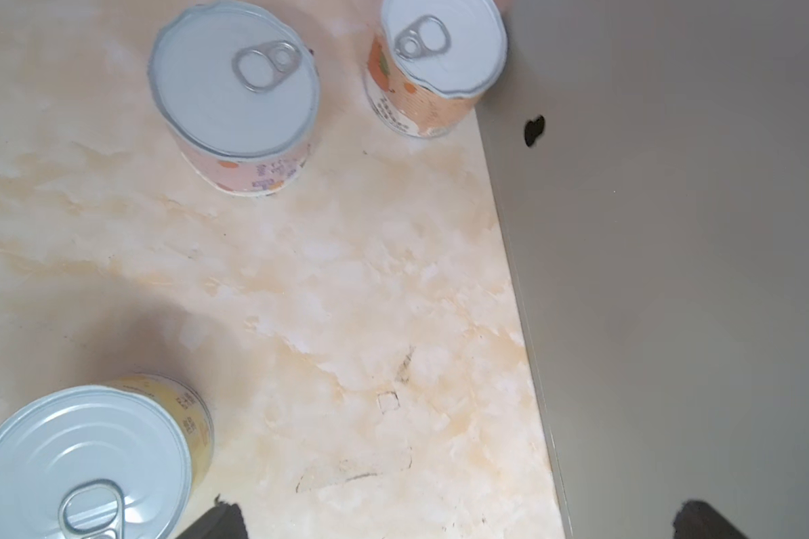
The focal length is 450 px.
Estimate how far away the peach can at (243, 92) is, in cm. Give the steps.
True size ≈ 7.5 cm
Edges: (173, 131), (313, 54)
Size in the image = √((313 - 173)² + (131 - 54)²) = 160 px
Distance from the camera = focal length · true size / size in the image = 450 · 7.5 / 160 = 21.1 cm
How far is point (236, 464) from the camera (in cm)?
25.2
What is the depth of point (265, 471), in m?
0.257
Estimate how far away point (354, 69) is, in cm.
30.1
